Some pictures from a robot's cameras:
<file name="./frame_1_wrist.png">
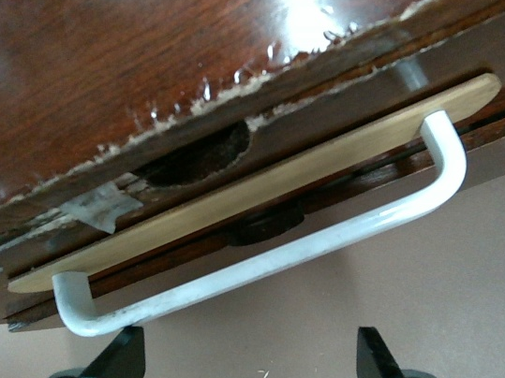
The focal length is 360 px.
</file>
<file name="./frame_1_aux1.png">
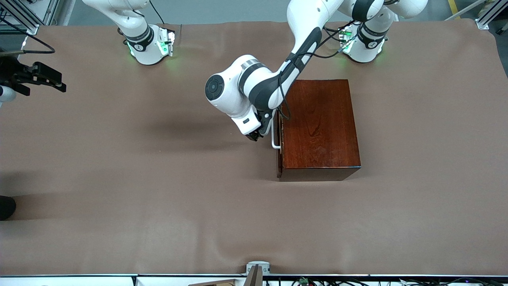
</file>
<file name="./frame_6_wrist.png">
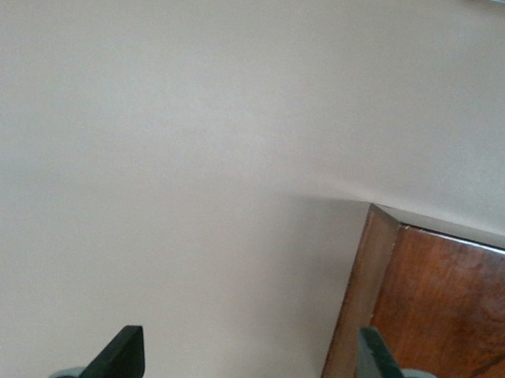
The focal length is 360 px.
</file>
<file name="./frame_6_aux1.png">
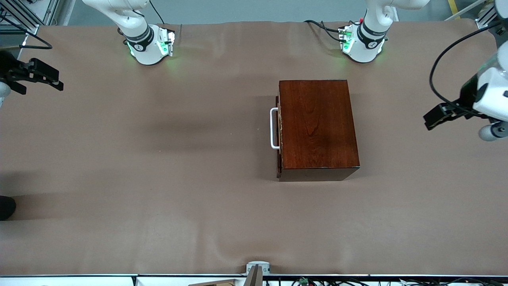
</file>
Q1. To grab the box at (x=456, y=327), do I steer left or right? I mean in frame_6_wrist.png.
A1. right

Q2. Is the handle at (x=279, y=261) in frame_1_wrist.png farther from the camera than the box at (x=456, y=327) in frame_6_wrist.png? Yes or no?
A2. no

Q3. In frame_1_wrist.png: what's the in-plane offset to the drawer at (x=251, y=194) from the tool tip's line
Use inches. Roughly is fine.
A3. 0 in to the right; 3 in up

